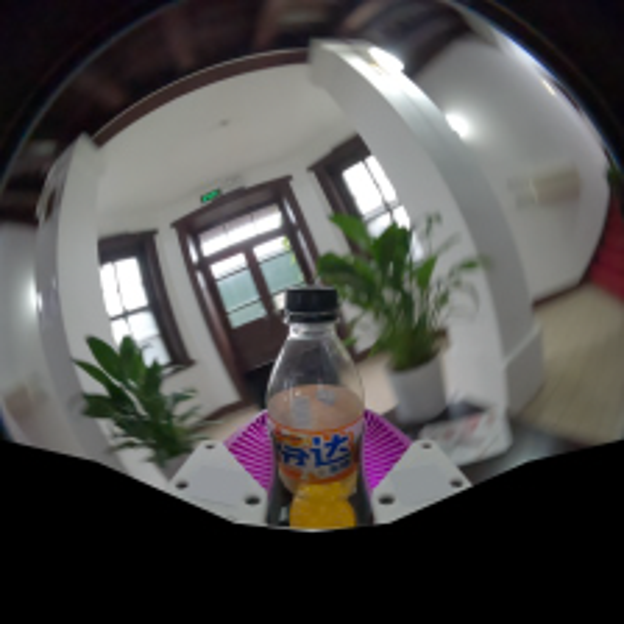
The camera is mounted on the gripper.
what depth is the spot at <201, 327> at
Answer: 10.8 ft
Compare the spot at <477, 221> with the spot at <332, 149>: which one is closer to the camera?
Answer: The spot at <477, 221>
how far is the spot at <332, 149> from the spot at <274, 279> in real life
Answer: 7.4 ft
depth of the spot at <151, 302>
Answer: 10.4 ft
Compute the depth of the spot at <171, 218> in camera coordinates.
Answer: 10.4 ft
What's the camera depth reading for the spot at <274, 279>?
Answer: 12.5 ft
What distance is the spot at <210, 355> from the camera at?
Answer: 10.9 ft
